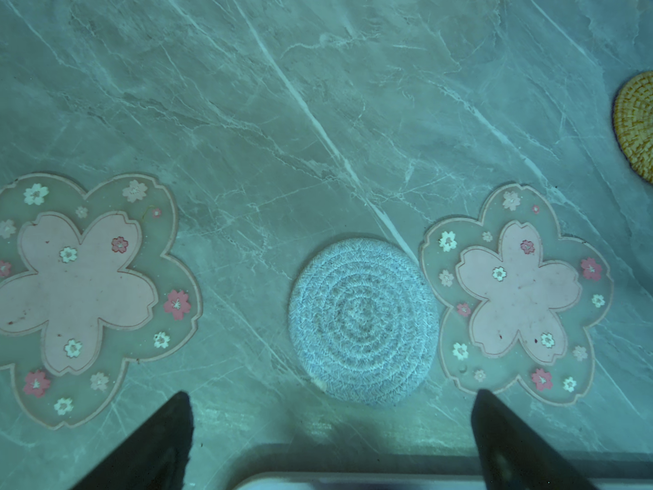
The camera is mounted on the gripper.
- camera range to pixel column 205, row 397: 21 cm
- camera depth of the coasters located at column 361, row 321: 22 cm
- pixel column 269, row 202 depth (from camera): 23 cm
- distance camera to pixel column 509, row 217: 24 cm
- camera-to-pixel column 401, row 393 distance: 21 cm
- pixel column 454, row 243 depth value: 23 cm
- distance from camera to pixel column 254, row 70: 24 cm
